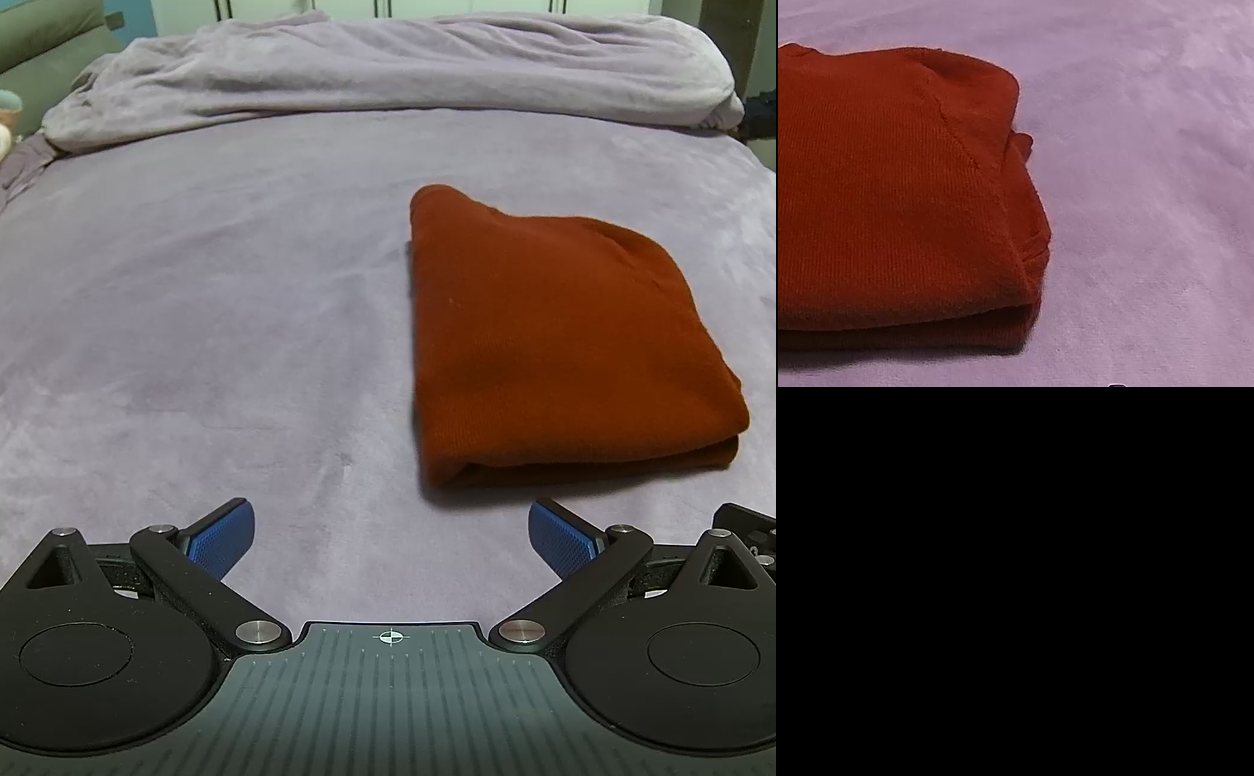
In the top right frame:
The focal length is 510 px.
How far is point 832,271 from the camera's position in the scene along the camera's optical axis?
0.725 ft

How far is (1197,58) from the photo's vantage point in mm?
490

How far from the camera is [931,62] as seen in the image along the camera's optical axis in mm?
367

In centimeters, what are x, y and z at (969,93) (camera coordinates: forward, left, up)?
(34.3, 3.0, 6.8)

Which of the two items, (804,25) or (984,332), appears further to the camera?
(804,25)

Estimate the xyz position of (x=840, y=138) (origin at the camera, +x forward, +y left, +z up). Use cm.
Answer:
(27.0, 9.5, 3.2)

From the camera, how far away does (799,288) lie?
214 mm

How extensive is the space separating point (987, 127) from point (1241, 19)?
0.459 m

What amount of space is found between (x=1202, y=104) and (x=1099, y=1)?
0.199 metres

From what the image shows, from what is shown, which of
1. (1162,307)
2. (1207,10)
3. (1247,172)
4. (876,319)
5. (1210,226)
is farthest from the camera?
(1207,10)

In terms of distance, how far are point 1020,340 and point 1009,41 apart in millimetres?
310

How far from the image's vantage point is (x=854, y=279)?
22.1 centimetres

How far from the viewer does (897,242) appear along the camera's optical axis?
0.773ft

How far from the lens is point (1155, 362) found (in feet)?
0.819

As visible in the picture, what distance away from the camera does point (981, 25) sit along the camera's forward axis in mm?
486

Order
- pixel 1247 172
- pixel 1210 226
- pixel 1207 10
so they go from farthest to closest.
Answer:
pixel 1207 10
pixel 1247 172
pixel 1210 226

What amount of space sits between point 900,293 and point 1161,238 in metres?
0.171

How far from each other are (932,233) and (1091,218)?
11.7cm

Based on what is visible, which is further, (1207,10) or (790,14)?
(1207,10)

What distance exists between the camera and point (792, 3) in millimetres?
507

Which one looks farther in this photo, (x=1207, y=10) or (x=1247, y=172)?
(x=1207, y=10)

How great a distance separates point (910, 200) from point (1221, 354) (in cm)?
18.5

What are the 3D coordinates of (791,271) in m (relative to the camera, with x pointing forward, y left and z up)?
(0.217, 0.103, -0.034)
